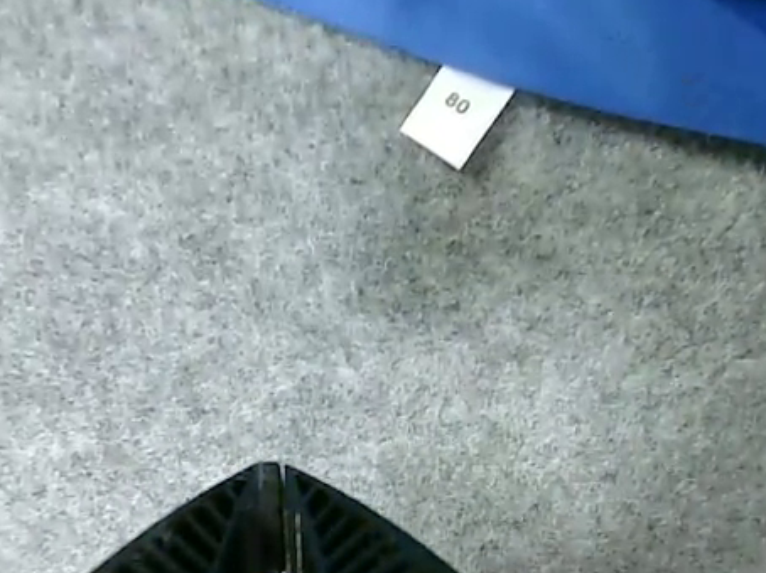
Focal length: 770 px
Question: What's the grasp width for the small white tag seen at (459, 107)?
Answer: 1.4 centimeters

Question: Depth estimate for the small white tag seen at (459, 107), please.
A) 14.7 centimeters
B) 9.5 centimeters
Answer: A

